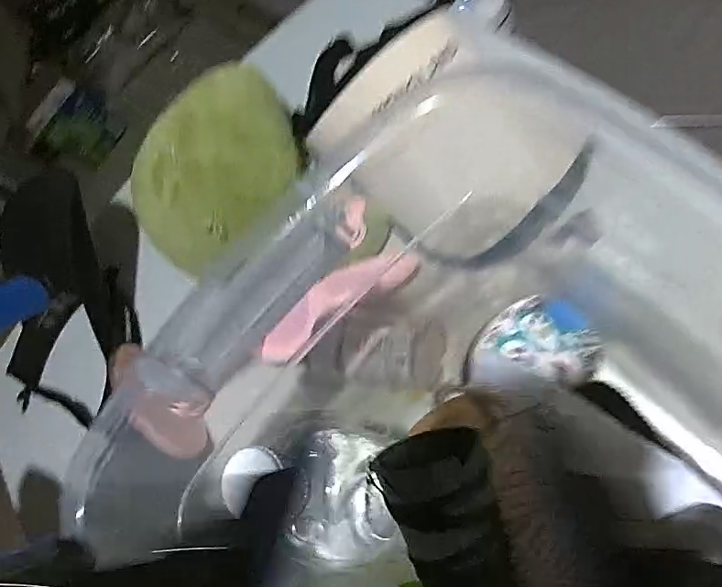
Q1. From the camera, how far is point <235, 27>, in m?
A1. 1.894 m

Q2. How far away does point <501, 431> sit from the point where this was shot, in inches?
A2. 10.4 in

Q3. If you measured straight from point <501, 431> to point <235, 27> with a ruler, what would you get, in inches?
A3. 79.1 in

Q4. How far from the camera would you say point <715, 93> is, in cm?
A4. 54.9 cm

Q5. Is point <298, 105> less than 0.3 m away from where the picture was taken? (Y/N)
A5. N

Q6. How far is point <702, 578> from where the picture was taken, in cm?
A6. 7.6 cm

